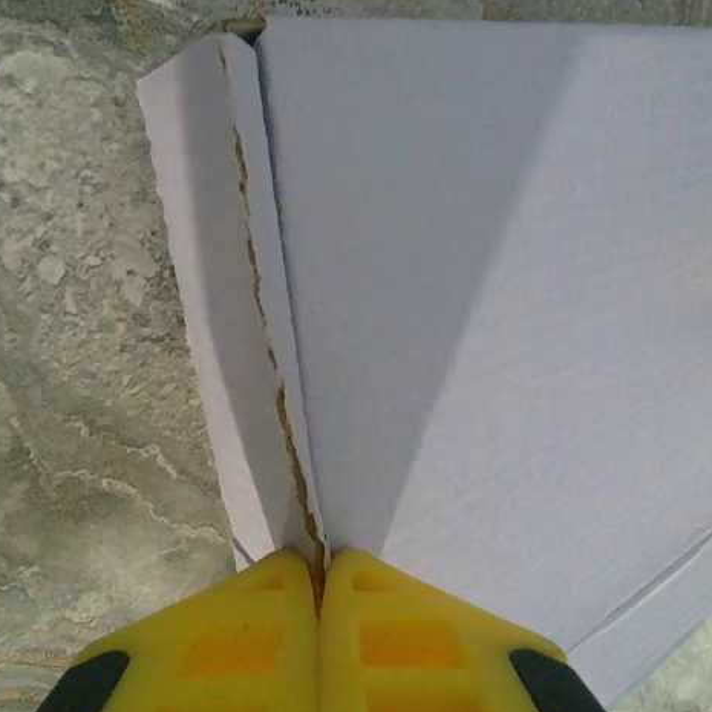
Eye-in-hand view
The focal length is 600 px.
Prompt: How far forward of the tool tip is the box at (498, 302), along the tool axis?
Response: 32 millimetres

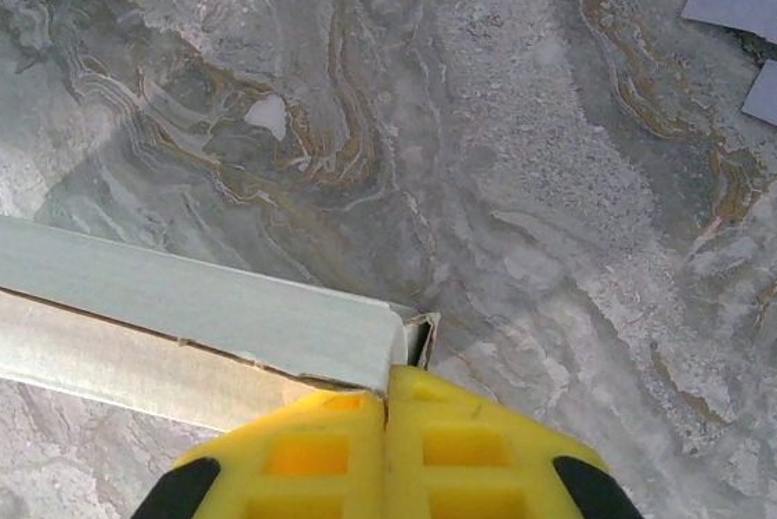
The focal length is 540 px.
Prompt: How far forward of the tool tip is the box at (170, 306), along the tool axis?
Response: 8 millimetres

